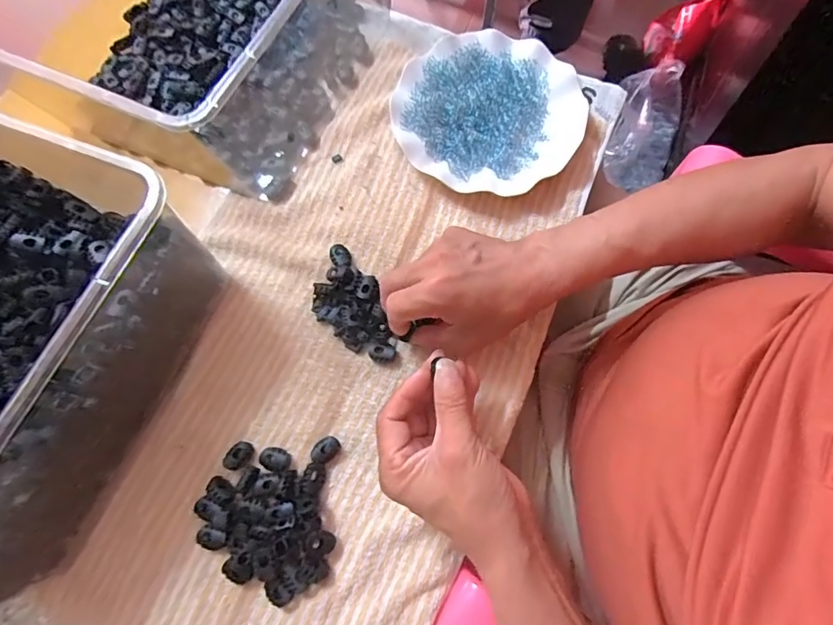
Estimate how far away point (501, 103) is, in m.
0.440
